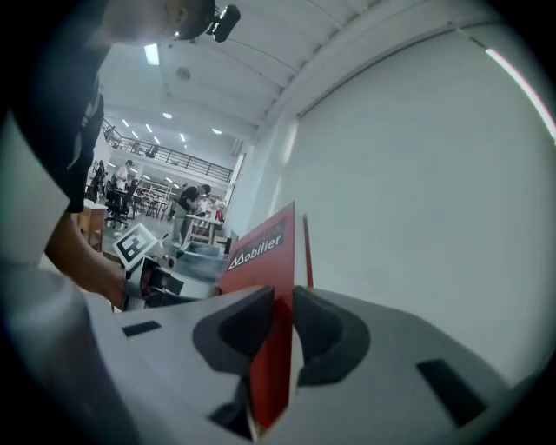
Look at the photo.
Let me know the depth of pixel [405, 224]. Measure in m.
Pixel [405, 224] sits about 0.35 meters away.
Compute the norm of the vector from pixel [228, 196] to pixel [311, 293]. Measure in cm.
Around 654 centimeters, point to point.
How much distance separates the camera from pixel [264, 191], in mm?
Roughly 1229 millimeters from the viewpoint.
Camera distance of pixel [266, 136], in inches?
I'd say 64 inches.
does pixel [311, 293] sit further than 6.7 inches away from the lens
No.
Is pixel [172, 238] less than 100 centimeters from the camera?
No.
